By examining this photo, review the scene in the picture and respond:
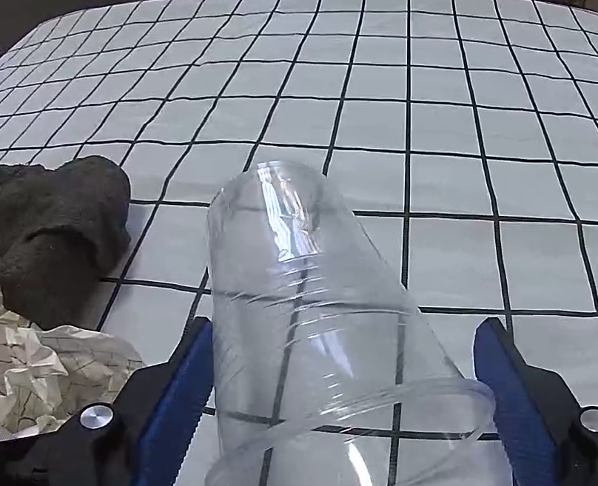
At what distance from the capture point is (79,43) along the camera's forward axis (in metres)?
0.390

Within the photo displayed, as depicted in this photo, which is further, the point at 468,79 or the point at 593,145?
the point at 468,79

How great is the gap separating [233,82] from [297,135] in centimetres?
8.0

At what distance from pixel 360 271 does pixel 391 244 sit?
0.077m

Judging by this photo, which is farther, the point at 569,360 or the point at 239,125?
the point at 239,125

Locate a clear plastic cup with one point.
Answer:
(314, 316)

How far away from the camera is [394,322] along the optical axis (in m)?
0.095

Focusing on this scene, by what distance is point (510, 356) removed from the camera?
90 millimetres

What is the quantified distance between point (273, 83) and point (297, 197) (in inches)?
6.81

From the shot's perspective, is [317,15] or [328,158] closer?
[328,158]

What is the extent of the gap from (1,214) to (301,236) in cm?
14.9

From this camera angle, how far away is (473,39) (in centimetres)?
30.2

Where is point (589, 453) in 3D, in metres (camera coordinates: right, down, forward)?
(0.048, 0.037, 0.060)

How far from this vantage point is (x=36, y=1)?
2.567 feet

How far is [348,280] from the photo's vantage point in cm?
10.6

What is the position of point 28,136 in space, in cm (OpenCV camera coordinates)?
(-20.0, -7.4, 28.4)

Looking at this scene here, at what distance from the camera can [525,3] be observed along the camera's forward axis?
13.34 inches

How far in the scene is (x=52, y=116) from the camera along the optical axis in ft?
0.979
